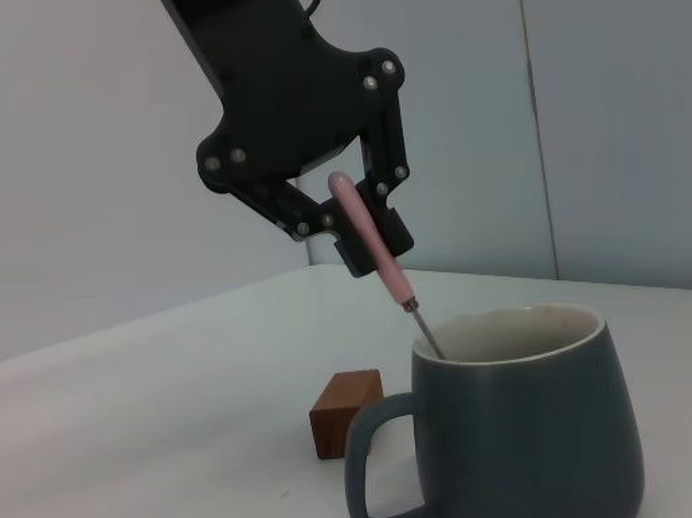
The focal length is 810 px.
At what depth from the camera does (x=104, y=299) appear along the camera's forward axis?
36.92 inches

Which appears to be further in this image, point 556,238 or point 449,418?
point 556,238

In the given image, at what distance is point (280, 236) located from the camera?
1071 mm

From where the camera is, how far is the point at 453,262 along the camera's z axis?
894 mm

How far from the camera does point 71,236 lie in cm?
91.1

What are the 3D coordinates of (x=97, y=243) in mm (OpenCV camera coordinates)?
(-277, -17, 928)

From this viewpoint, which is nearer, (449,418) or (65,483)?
(449,418)

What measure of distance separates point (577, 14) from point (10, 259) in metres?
0.614

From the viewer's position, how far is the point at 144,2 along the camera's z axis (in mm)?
936

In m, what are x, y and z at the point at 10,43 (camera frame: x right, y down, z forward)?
(-0.341, -0.220, 0.857)

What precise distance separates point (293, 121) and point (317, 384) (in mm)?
309

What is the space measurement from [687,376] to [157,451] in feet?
1.113

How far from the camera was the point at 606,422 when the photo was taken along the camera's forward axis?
1.050 feet

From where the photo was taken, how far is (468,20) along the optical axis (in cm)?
78.4

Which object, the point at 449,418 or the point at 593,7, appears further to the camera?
the point at 593,7

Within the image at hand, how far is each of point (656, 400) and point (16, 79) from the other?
70.4cm

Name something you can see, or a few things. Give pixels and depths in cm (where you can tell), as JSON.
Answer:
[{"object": "spoon", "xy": [372, 238]}, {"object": "cup", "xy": [527, 458], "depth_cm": 31.4}]

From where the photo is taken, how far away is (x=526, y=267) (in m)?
0.815
